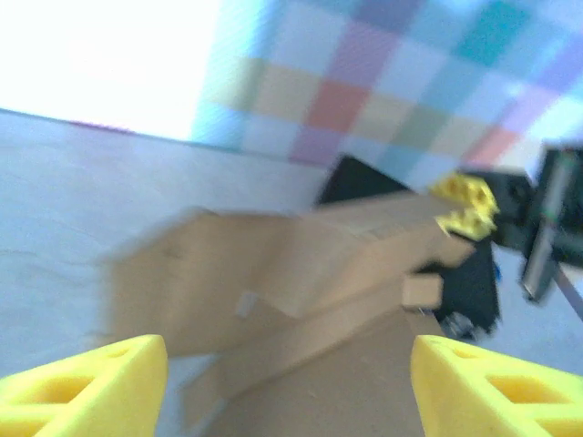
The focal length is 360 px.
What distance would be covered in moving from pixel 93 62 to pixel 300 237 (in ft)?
1.45

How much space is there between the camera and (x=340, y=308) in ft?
1.29

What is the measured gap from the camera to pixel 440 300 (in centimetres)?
47.5

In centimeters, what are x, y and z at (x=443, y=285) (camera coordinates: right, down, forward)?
(21.6, 9.1, 49.1)

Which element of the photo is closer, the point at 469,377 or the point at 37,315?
the point at 469,377

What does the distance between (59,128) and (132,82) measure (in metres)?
0.13

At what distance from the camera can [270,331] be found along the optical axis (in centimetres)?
33.1

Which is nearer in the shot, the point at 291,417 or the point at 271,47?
the point at 291,417

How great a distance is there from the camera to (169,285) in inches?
7.62

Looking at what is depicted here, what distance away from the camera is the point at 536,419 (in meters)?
0.06

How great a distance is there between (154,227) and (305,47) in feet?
1.06

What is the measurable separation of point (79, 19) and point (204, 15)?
5.92 inches

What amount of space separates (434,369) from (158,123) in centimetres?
56.5

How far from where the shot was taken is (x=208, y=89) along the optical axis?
52.9 centimetres

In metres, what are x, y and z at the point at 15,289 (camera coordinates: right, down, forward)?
(-0.276, 0.071, 0.360)

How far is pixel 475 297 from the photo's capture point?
0.50 meters

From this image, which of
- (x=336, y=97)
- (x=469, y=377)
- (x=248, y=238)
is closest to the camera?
(x=469, y=377)

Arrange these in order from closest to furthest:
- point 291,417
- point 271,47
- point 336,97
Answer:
1. point 291,417
2. point 271,47
3. point 336,97

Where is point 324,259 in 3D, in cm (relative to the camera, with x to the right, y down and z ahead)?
(1.9, 2.0, 18.0)

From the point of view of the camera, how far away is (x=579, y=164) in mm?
205

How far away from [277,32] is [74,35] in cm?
25.8

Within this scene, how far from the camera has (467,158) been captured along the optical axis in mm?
727

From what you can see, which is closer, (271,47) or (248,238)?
(248,238)
